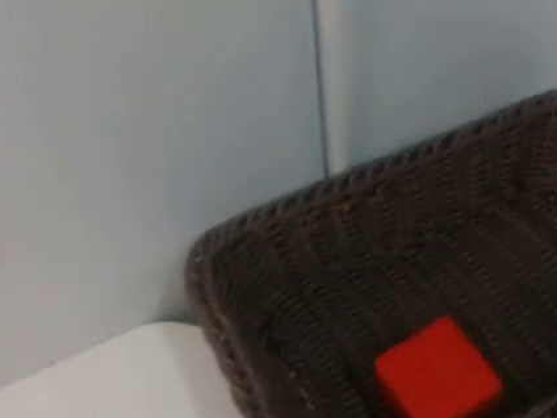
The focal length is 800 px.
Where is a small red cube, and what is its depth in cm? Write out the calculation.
Pixel: (435, 376)
Opposite edges: (396, 408), (480, 352)
Size in pixels = sqrt((480 - 396)^2 + (408 - 352)^2) = 101 px
Actual size: about 5.3 cm
Distance = focal length * actual size / size in pixels = 800 * 5.3 / 101 = 42.0 cm
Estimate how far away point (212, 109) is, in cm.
38.8
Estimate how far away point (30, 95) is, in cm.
32.8
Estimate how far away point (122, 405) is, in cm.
47.6
